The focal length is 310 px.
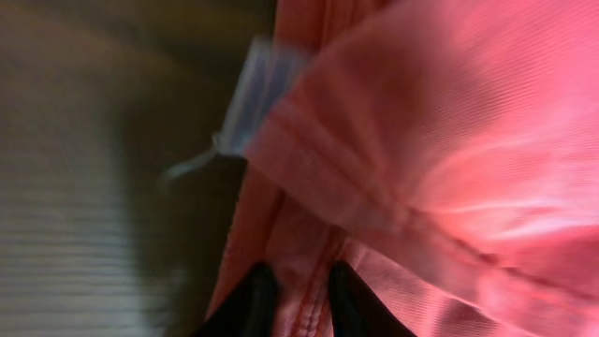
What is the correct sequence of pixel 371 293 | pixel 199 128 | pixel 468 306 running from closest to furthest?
pixel 371 293, pixel 199 128, pixel 468 306

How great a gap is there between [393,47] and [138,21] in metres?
0.08

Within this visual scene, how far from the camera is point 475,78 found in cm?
9.8

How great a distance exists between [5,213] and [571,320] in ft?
0.69

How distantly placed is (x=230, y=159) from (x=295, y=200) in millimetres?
25

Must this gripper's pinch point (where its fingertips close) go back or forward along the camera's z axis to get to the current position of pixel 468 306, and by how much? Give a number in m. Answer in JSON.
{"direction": "forward", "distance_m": 0.025}

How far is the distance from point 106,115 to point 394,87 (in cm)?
8.9

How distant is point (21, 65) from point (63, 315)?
0.250 ft

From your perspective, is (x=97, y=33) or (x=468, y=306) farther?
(x=468, y=306)

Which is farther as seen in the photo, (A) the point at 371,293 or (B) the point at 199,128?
(B) the point at 199,128

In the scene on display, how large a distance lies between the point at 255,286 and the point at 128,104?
64 millimetres

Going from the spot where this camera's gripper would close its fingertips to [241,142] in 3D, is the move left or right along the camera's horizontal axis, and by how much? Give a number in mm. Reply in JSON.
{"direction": "left", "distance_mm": 18}

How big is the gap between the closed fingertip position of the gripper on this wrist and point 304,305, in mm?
11

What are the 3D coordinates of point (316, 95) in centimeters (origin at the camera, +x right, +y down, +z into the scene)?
(0.5, -2.4, 9.6)

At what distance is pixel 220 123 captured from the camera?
9.5cm

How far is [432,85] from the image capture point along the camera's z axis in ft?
0.33

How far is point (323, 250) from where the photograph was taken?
100 mm

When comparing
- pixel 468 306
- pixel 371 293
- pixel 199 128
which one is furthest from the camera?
pixel 468 306

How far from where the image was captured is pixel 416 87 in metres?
0.10

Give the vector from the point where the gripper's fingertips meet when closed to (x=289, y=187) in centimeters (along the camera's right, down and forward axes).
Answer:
(-0.3, -2.8, 0.3)

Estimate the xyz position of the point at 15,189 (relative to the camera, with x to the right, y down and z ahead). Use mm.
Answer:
(-83, 6, 88)

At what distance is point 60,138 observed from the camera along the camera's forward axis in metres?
0.09

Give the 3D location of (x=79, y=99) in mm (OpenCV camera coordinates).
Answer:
(-64, -20, 87)

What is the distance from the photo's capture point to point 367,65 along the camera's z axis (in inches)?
3.82

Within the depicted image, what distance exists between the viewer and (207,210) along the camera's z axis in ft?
0.32

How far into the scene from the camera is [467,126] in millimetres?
102
